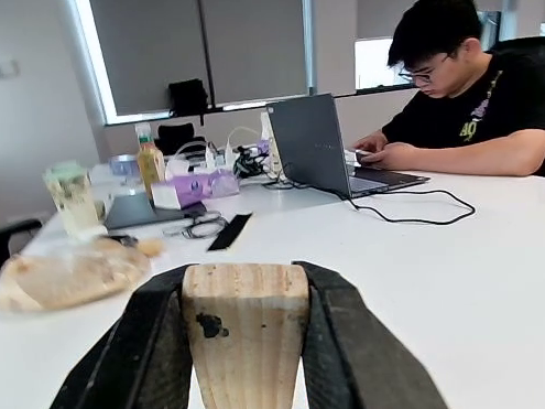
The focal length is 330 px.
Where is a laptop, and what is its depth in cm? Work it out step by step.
Position in the image: (317, 171)
Opposite edges: (271, 104), (376, 193)
Size in the image = sqrt((376 - 271)**2 + (193 - 104)**2) = 138 px
Actual size ~ 37.8 cm
Distance = focal length * actual size / size in the image = 330 * 37.8 / 138 = 90.4 cm
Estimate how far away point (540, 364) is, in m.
0.281
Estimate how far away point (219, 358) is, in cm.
8.8
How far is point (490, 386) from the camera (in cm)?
26.6
